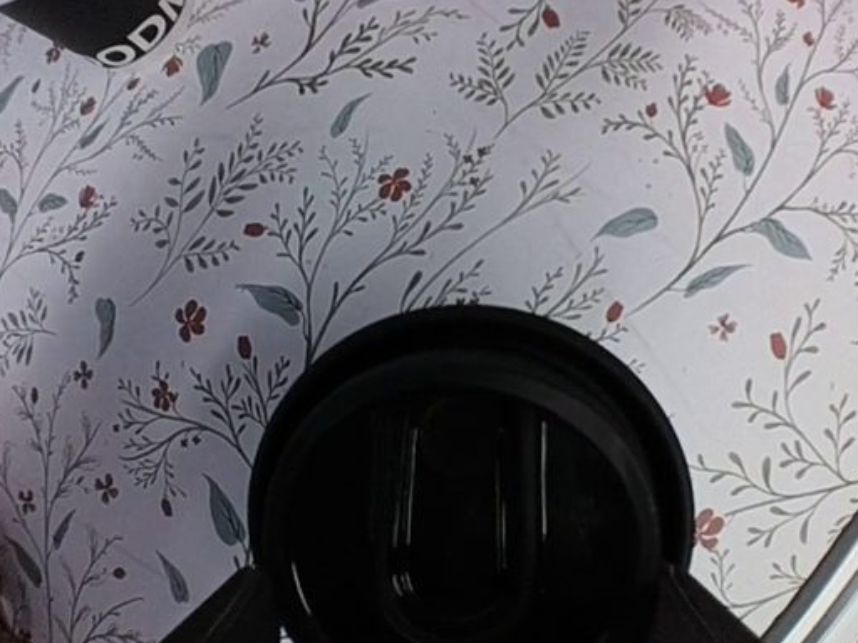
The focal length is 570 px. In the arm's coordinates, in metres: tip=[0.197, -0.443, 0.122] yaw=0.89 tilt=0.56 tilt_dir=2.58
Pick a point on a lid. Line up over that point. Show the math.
Lid: at (470, 508)
Where the gripper would land: (463, 589)
Gap right in the picture ≈ 0.001 m
Gap up in the picture ≈ 0.016 m
Picture right, in the arm's axes = (cos(yaw), sin(yaw)) = (cos(0.89), sin(0.89)) = (0.629, 0.777)
Picture up, in the arm's axes = (-sin(yaw), cos(yaw)) = (-0.777, 0.629)
Move = gap right · picture right + gap up · picture up = 0.001 · (0.629, 0.777) + 0.016 · (-0.777, 0.629) = (-0.012, 0.011) m
Target = tip + move = (0.197, -0.443) + (-0.012, 0.011) = (0.185, -0.432) m
Distance to move = √((-0.012)² + 0.011²) = 0.016 m
Already lined up (within 0.02 m)? 0.016 < 0.02, so yes
